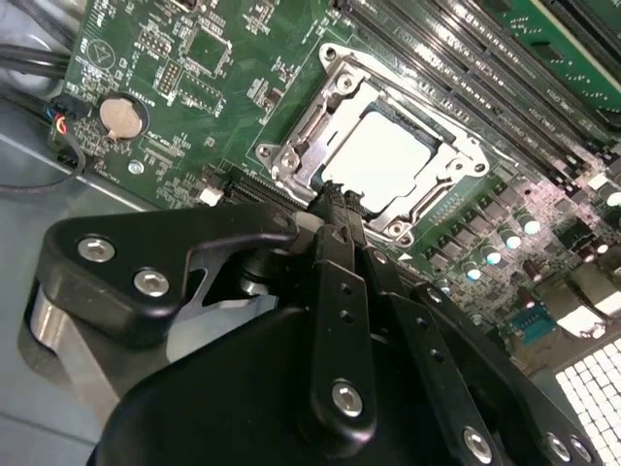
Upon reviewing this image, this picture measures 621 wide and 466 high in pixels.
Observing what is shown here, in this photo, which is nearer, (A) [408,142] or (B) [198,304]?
(B) [198,304]

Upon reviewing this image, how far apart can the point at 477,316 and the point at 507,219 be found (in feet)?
0.247

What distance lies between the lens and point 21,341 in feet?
0.257

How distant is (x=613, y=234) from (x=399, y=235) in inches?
4.74

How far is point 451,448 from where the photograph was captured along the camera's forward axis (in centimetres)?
6.2

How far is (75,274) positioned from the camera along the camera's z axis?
0.211 ft

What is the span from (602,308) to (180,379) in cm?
23.5

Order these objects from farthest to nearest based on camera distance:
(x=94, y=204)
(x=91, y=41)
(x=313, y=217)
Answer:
(x=94, y=204)
(x=91, y=41)
(x=313, y=217)

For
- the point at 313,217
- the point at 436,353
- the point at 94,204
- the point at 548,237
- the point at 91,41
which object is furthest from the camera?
the point at 548,237

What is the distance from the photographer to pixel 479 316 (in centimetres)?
25.3

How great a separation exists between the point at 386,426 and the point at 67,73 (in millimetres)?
198

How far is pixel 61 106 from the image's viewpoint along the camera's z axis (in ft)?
0.561

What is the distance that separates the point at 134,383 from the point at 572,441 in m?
0.089

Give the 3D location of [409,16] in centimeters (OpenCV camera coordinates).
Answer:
(4.2, -8.8, 15.7)

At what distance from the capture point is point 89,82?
0.179 m

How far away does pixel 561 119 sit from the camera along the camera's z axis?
0.177 m

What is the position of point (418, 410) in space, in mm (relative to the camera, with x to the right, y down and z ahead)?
(21, 34, 72)

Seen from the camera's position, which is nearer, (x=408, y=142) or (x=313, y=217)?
(x=313, y=217)

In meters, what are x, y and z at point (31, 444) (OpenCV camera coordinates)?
(-0.084, 0.064, 0.115)

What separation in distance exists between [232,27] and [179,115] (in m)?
0.048

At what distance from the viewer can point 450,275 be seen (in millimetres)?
235

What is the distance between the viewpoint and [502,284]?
238 mm
